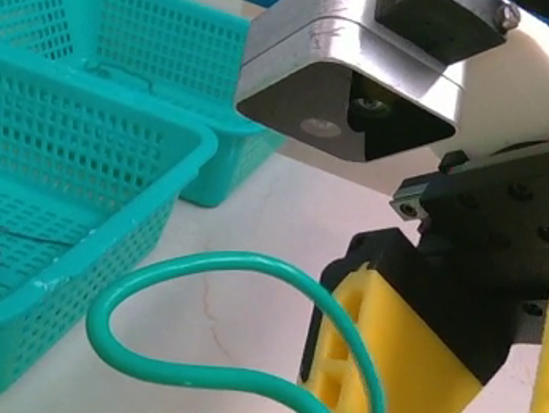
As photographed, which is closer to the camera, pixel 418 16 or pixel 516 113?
pixel 418 16

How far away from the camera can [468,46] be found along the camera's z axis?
0.123 meters

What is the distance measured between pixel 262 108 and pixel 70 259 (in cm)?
23.5

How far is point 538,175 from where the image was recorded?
0.140 metres

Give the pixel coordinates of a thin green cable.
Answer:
[202,378]

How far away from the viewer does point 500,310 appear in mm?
186

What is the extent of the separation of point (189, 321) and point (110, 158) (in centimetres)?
15.4

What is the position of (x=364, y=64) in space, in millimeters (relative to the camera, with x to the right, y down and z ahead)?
(17, -27, 119)

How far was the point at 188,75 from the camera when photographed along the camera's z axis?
771 millimetres

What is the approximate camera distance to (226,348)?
450mm

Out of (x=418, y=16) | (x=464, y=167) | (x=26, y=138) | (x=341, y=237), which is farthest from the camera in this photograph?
(x=341, y=237)

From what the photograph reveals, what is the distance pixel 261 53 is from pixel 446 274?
87 mm

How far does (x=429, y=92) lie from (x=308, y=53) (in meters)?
0.026

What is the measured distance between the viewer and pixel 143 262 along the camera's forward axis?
513mm

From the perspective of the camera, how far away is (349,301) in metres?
0.172

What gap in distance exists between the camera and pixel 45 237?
0.514 meters

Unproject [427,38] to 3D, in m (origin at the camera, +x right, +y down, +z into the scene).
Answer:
(0.030, -0.033, 0.122)

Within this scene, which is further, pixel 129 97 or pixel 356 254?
pixel 129 97
